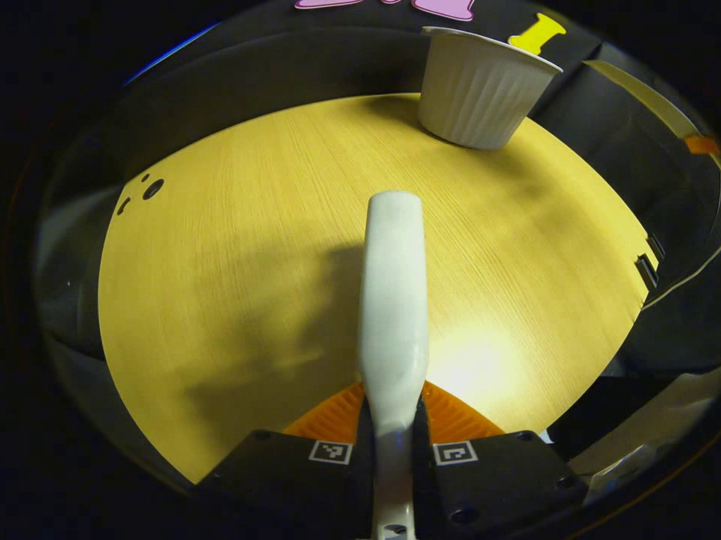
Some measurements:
| d(pixel <198, 340>, the round yellow wooden desktop located at <225, 247>) | 11.0 cm |
| distance camera to the round yellow wooden desktop located at <225, 247> | 22.3 cm |
| nearer item, the small white-handled broom located at <393, 315> vs pixel <522, 424> | the small white-handled broom located at <393, 315> |
| farther-by pixel <209, 235> vs pixel <514, 362> | 4.8 cm |
| closer: pixel <444, 327> or pixel <398, 343> | pixel <398, 343> |
| distance from camera to pixel <198, 340> | 18.4 cm |
| pixel <312, 390> distance from viewpoint | 17.4 cm |
| pixel <514, 362> to the small white-handled broom located at <393, 315> dist | 17.2 cm |
